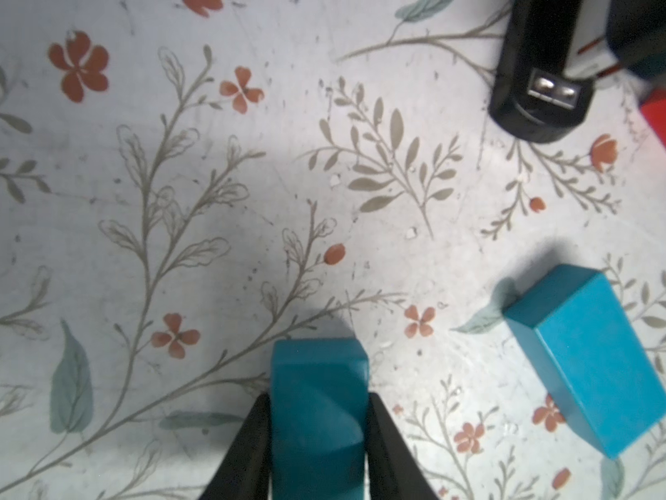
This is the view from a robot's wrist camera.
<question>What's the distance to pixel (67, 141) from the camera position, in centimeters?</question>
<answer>That's 7.7 cm.</answer>
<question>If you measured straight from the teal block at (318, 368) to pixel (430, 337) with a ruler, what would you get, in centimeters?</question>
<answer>It comes to 4.5 cm.</answer>
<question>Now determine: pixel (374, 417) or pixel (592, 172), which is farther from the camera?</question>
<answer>Pixel (592, 172) is farther.</answer>
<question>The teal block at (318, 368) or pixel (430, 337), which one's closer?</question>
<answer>The teal block at (318, 368) is in front.</answer>
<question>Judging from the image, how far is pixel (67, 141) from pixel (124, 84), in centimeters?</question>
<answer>Best guess: 2.3 cm.</answer>
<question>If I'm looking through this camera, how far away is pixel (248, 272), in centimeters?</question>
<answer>I'd say 9.0 cm.</answer>
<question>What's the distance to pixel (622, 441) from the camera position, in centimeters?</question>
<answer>Roughly 10.5 cm from the viewpoint.</answer>
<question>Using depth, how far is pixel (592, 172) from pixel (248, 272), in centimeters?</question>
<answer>About 12.8 cm.</answer>
